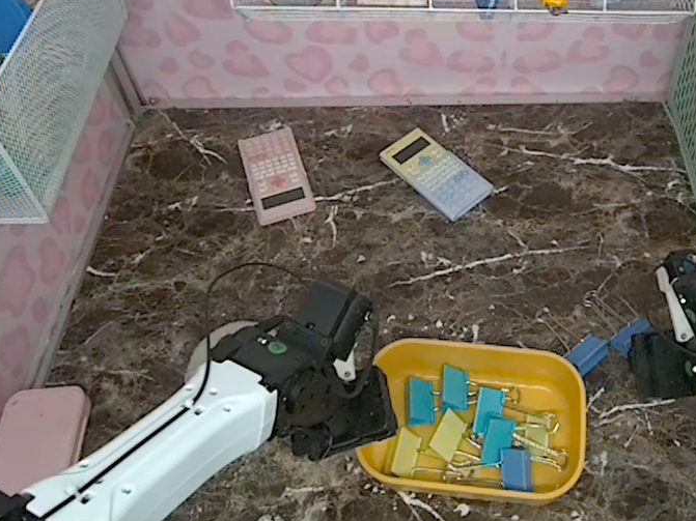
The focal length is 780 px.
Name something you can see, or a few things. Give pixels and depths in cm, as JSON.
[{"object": "white wire basket", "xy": [8, 158], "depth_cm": 74.3}, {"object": "yellow blue calculator", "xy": [454, 185], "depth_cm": 110.7}]
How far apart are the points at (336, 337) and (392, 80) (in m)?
0.625
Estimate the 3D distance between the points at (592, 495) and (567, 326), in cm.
20.3
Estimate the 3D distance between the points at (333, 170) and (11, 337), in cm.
46.1
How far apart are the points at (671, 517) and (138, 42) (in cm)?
98.2
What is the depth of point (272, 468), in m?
0.870
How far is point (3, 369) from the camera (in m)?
0.940
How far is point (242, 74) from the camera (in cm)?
123.2
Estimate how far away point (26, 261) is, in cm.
100.3
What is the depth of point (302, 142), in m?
1.182
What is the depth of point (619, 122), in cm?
120.9
